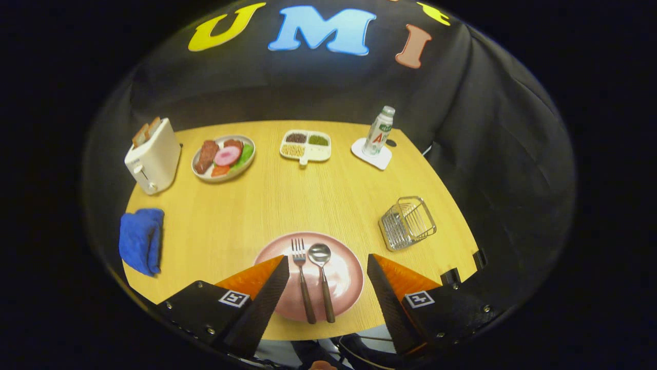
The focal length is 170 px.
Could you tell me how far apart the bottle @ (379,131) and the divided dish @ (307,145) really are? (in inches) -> 9.2 in
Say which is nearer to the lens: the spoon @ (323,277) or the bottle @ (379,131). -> The spoon
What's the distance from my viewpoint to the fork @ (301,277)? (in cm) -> 25.4 cm
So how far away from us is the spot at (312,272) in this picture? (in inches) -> 10.6 in
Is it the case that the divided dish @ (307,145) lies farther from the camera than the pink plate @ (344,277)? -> Yes
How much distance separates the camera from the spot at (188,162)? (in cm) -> 39.5 cm
